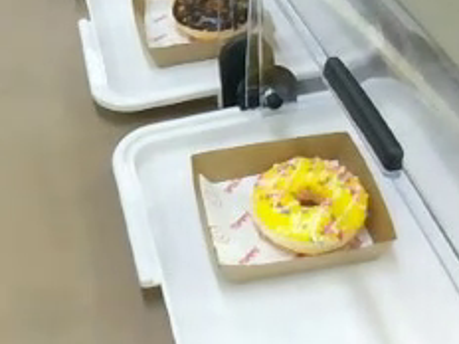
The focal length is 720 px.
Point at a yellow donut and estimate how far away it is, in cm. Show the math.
Location: (307, 202)
Endpoints: (254, 206), (367, 206)
Span in the image = 367 - 254 = 113 px
Actual span: about 9.1 cm
Depth = focal length * actual span / span in the image = 720 * 9.1 / 113 = 58.0 cm
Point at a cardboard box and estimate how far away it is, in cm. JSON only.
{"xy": [250, 159], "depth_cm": 62.1}
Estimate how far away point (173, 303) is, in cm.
53.6
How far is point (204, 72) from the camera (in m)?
0.736
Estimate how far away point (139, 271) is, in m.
0.545
